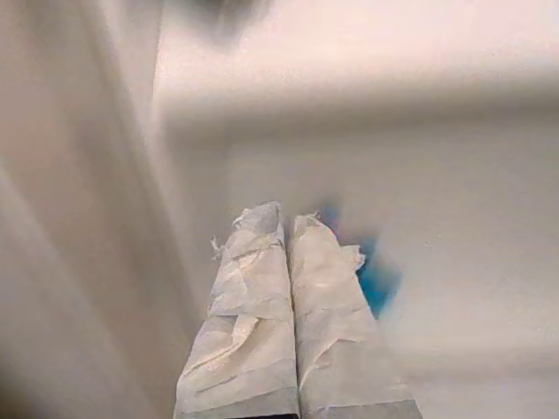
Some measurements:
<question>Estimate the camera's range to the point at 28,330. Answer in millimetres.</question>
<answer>386 millimetres</answer>
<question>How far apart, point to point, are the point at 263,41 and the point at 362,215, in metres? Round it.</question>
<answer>0.49 metres</answer>
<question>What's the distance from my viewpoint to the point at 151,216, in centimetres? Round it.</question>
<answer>42 centimetres</answer>
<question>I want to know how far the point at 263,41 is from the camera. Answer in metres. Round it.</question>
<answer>0.43 metres</answer>
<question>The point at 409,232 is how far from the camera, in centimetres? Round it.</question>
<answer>85 centimetres</answer>
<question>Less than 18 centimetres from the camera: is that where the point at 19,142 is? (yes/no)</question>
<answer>no</answer>
